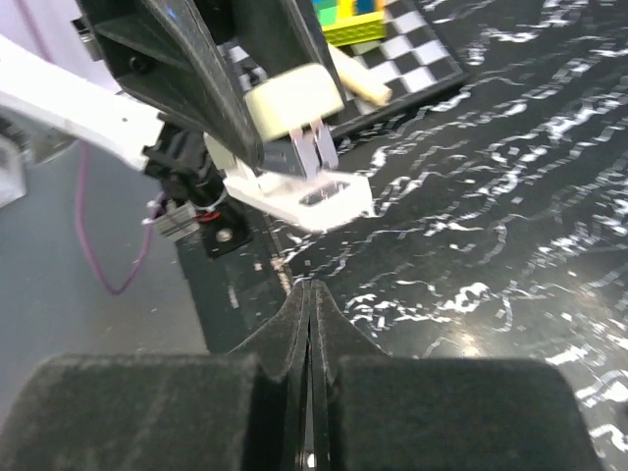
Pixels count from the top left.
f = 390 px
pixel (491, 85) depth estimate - 528 millimeters
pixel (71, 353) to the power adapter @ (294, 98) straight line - 580 millimeters
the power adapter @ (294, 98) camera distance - 116 millimeters
